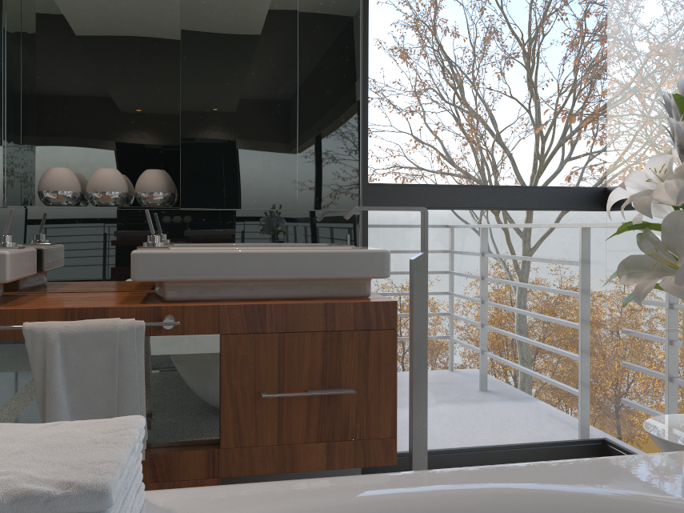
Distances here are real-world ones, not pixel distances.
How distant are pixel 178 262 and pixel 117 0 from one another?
1.13 meters

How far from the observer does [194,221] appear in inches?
94.7

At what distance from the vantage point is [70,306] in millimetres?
1926

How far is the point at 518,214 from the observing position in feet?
17.0

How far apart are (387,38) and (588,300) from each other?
3967 mm

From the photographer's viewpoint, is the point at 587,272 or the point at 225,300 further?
the point at 587,272

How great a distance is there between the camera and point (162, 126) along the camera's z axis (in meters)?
2.58

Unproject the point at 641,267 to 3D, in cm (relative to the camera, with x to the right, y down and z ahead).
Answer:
(64, 2, 150)

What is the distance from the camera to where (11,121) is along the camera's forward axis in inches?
92.8

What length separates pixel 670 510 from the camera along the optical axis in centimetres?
107

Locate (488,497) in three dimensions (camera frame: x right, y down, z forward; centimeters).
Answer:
(23, 38, 112)

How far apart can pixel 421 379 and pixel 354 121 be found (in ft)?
3.03

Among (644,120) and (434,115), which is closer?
(434,115)

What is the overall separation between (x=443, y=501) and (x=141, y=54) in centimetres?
203

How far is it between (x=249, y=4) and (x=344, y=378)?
1298 mm

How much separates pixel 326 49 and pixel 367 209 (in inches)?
25.2

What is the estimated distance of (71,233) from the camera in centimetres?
233

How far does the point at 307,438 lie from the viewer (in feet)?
6.68

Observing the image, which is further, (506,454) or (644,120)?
(644,120)

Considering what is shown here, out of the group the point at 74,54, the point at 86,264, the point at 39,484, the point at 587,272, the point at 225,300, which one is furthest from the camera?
the point at 587,272

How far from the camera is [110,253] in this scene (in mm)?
2357

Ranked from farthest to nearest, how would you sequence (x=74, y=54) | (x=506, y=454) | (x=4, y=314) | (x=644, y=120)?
(x=644, y=120) → (x=506, y=454) → (x=74, y=54) → (x=4, y=314)

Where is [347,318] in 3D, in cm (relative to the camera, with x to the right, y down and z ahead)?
(2, 18, 205)
